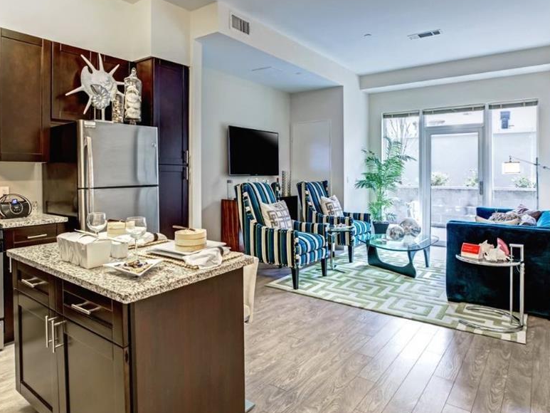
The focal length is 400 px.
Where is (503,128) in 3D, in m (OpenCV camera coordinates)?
(3.53, -1.21, 6.58)

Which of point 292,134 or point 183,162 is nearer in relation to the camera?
point 183,162

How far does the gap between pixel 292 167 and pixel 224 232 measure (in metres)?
2.11

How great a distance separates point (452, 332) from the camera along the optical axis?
326cm

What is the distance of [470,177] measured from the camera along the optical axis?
22.5ft

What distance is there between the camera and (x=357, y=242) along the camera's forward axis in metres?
5.75

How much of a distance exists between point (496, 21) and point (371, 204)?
3.44 metres

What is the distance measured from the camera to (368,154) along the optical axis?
7.62 m

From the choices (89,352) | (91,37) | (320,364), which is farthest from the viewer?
(91,37)

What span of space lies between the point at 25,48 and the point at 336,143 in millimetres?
4778

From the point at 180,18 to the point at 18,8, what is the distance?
153cm

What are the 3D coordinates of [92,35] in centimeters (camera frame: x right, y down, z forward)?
(-171, -161, 365)

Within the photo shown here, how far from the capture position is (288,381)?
8.00 ft

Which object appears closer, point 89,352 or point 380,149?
point 89,352

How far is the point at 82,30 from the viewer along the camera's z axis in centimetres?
357

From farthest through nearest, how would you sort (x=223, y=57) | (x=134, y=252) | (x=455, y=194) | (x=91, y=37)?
1. (x=455, y=194)
2. (x=223, y=57)
3. (x=91, y=37)
4. (x=134, y=252)

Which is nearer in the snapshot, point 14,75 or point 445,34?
point 14,75

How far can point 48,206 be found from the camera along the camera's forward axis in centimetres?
333

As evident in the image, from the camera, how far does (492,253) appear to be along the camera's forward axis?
134 inches

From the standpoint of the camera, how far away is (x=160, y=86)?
3.82 metres

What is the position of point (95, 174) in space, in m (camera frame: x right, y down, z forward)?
(-1.43, -0.26, 3.09)

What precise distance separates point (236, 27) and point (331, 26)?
125 centimetres

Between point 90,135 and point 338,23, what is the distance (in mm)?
3197
